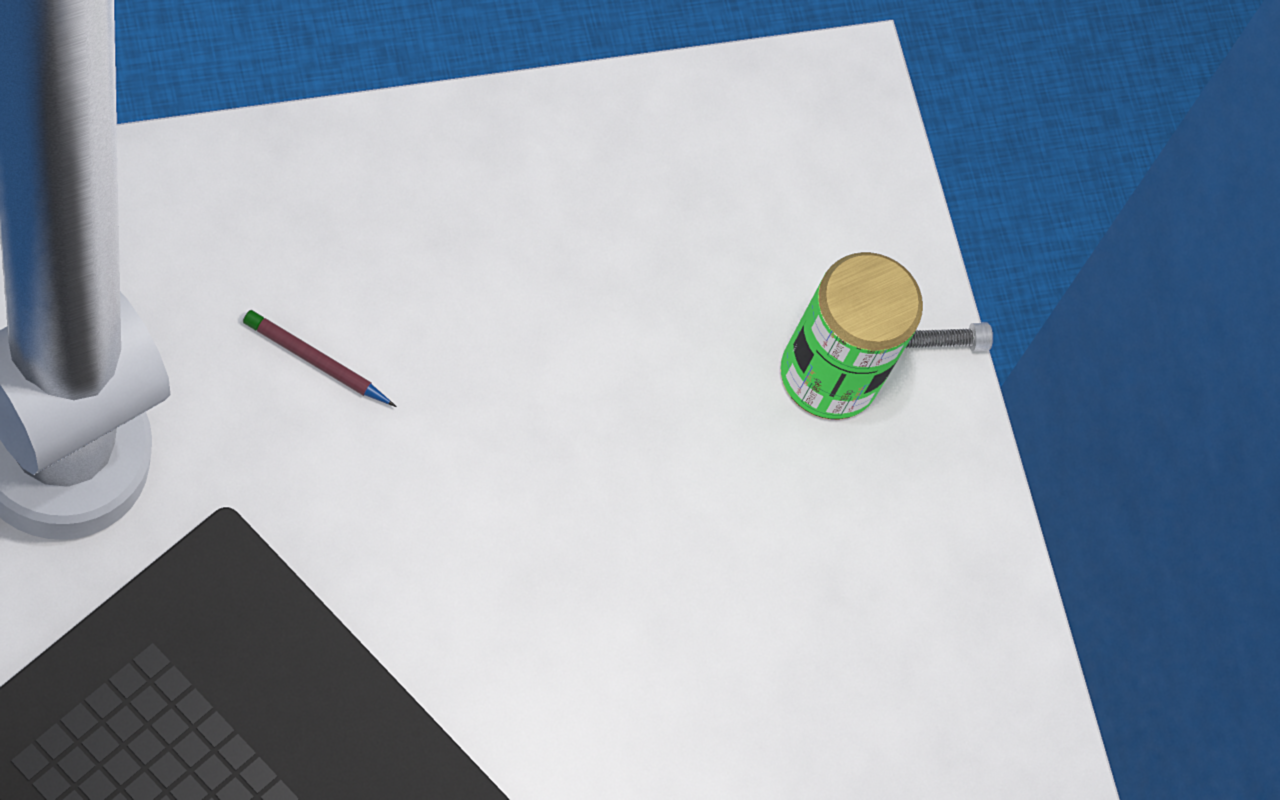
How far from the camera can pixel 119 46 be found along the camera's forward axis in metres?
3.367

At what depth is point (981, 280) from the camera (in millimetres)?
3428

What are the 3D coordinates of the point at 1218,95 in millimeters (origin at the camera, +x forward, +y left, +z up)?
(2704, -429, 226)

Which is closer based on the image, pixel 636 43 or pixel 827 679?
pixel 827 679

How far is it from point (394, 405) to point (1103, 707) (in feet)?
3.429

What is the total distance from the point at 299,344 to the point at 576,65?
0.281 metres

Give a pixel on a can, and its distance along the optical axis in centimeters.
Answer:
(851,335), 222.8 centimeters

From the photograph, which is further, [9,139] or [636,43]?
[636,43]

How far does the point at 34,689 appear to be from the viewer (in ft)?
7.111

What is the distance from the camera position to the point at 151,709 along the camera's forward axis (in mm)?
2174

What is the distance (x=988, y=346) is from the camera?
93.03 inches

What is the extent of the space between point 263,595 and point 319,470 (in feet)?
0.312

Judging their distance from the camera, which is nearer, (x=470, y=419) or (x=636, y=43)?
(x=470, y=419)

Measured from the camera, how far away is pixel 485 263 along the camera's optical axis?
233.8cm

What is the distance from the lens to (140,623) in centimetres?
219.4

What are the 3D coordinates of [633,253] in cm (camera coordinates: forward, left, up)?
(235.9, 0.4, 9.5)

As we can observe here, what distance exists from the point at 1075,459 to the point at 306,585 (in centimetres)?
105.5

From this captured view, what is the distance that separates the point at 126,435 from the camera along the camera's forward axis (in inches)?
87.18
